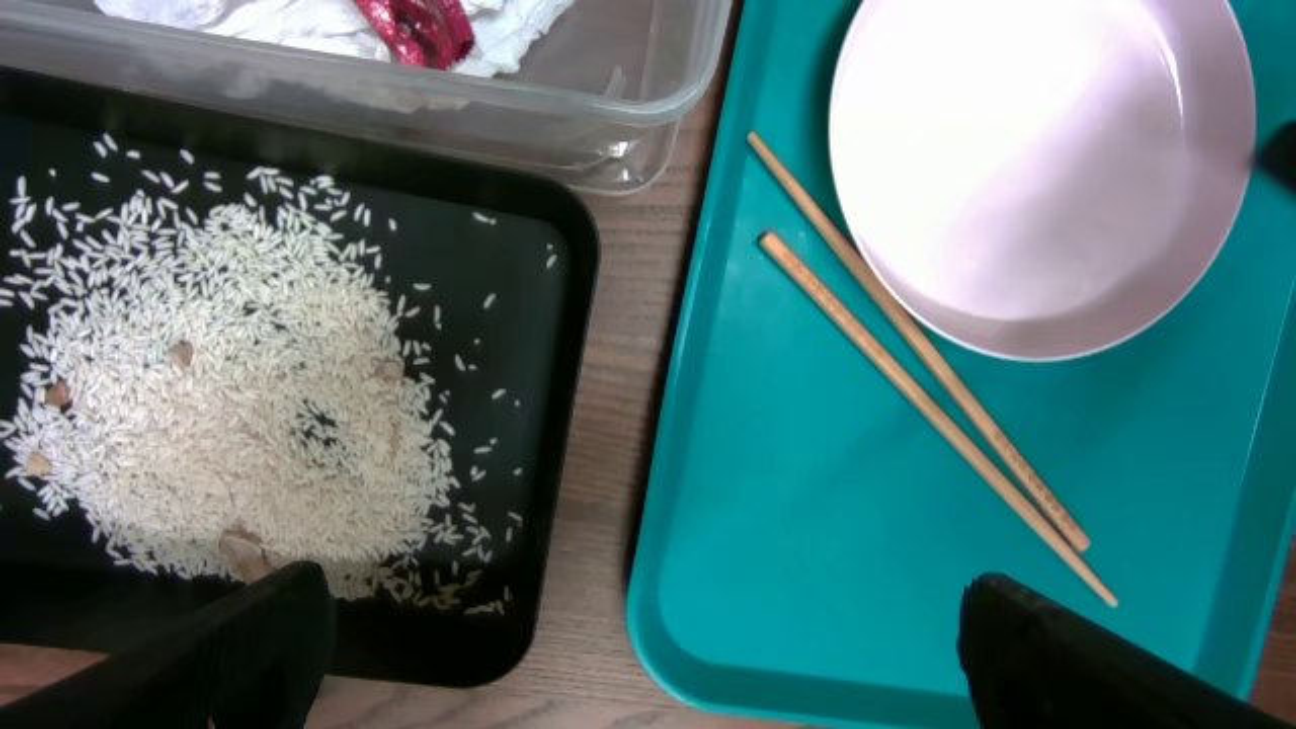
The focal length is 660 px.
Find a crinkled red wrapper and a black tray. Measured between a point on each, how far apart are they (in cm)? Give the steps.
Crinkled red wrapper: pixel (426, 29), depth ≈ 22.3 cm
Black tray: pixel (77, 604), depth ≈ 25.0 cm
Difference in the image plane ≈ 25.1 cm
Depth difference = 25.0 - 22.3 = 2.7 cm
Total distance = √(difference in the image plane² + depth difference²) = √(25.1² + 2.7²) = 25.2 cm
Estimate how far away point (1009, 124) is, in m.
0.284
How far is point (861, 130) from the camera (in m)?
0.275
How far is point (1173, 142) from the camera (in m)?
0.290
